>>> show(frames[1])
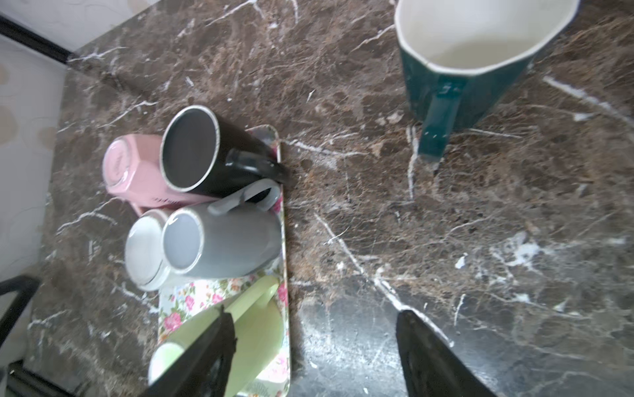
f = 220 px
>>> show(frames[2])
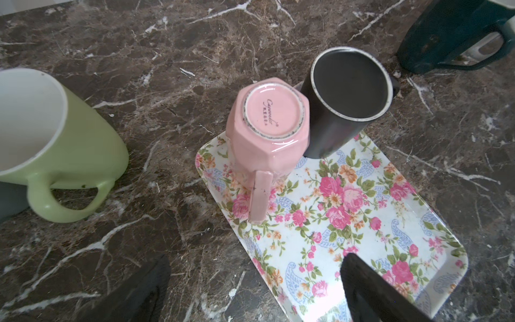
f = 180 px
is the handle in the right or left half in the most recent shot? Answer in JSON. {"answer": "left"}
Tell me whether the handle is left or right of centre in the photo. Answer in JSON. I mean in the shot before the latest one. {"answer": "right"}
